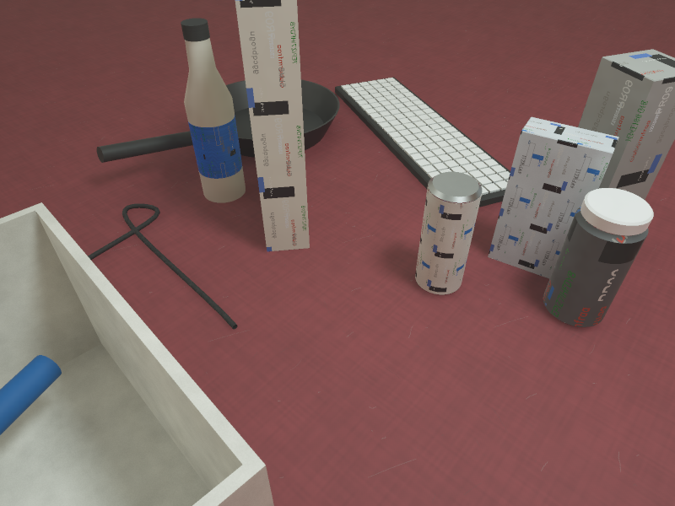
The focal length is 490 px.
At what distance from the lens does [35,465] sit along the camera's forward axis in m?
0.41

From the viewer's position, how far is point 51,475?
15.80 inches

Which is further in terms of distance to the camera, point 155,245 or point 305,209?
point 155,245

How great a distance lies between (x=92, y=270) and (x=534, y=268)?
1.527 feet

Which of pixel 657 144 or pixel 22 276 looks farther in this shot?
pixel 657 144

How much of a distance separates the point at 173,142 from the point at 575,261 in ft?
1.83

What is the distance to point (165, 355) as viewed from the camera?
286mm

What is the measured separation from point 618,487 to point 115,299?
0.41 meters

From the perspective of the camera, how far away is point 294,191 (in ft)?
1.84

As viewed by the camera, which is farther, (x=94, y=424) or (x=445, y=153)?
(x=445, y=153)

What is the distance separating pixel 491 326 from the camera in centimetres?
52.2

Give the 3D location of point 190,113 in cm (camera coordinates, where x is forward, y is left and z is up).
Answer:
(61.3, 18.3, 17.3)

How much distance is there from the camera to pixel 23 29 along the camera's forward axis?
4.209 feet

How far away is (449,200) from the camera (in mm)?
470

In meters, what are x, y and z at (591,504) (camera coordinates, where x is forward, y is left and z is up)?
(0.386, -0.198, -0.197)

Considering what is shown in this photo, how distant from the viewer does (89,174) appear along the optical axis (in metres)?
0.75

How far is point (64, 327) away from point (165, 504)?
19.3 cm

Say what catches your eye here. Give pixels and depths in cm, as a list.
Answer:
- can (446, 231): 49.3 cm
- jar (596, 255): 45.6 cm
- bottle (211, 118): 61.1 cm
